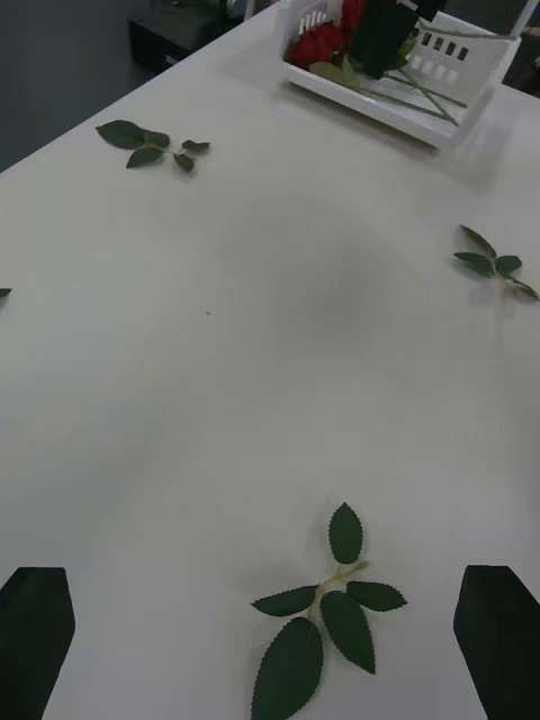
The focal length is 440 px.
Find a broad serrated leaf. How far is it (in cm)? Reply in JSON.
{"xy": [291, 671], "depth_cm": 30.3}
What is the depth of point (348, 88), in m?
0.765
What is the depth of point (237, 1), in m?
2.005
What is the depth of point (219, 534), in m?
0.354
